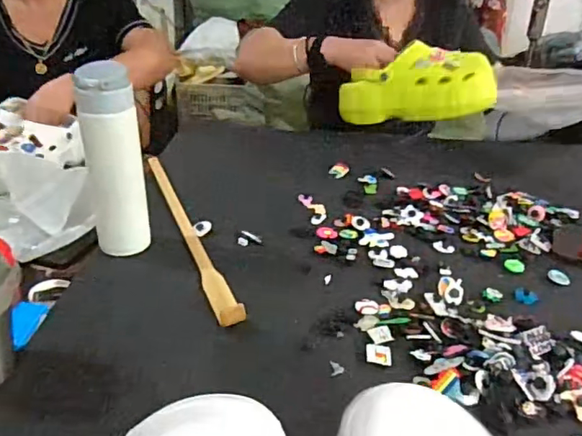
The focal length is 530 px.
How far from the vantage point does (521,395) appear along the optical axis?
484 millimetres

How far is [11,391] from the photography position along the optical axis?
50.5 cm

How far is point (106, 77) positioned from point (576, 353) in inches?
22.37

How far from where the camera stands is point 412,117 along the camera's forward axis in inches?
34.53

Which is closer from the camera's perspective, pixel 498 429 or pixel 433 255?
pixel 498 429

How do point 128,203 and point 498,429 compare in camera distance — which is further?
point 128,203

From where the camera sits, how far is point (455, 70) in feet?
2.73

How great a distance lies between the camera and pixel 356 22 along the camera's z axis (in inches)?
47.63

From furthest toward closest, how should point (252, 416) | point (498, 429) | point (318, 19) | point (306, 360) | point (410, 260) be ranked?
point (318, 19) → point (410, 260) → point (306, 360) → point (498, 429) → point (252, 416)

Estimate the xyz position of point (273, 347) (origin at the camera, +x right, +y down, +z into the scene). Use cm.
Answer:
(-1.8, 12.9, 53.3)

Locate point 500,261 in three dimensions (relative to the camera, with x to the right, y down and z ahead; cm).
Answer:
(27.2, 5.7, 69.6)

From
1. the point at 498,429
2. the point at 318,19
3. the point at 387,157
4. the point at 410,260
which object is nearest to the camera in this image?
the point at 498,429

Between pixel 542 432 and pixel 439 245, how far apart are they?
30.1cm

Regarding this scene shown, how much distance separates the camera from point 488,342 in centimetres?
54.2

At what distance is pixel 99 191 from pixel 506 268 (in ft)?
1.70

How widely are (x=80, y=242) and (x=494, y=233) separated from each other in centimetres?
57.4

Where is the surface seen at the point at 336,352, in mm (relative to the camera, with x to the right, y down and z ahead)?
(45, 135, 535)

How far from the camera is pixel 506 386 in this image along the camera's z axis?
49.0 cm

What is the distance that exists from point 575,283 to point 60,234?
67.1 centimetres

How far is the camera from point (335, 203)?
824 millimetres

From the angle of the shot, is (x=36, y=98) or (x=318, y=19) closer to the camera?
(x=36, y=98)

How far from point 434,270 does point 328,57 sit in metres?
0.46

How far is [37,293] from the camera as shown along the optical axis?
644 millimetres
